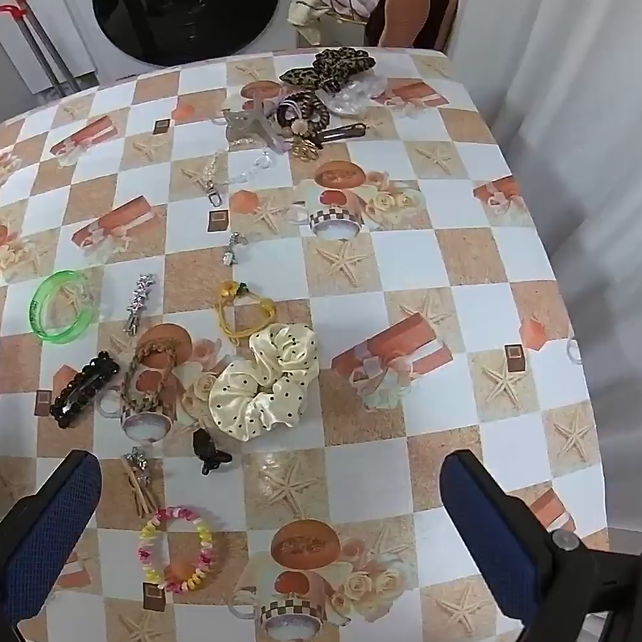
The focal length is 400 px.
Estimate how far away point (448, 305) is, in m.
0.335
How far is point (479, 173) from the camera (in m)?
0.381
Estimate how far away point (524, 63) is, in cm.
43.3
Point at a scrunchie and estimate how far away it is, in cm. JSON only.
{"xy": [263, 394], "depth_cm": 28.9}
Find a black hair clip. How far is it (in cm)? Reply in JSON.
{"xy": [92, 379], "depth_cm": 33.5}
